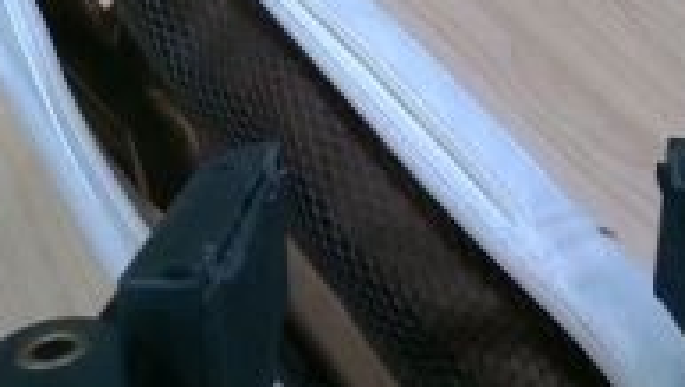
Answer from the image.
Q1. Please tell me whether the spot at [172, 90] or the spot at [392, 278] is farther from the camera.
A1. spot at [172, 90]

Q2. quick check: the spot at [385, 356] or the spot at [566, 47] closer to cam?
A2. spot at [385, 356]

Q3. distance camera the spot at [488, 278]
Measure in cm.
A3. 16.4

Q4. What's the 3D distance the spot at [488, 278] to the spot at [172, 90]? Measure in cm.
A4. 11.3

Q5. Depth estimate for the spot at [147, 271], please. Measure in cm.
A5. 7.3

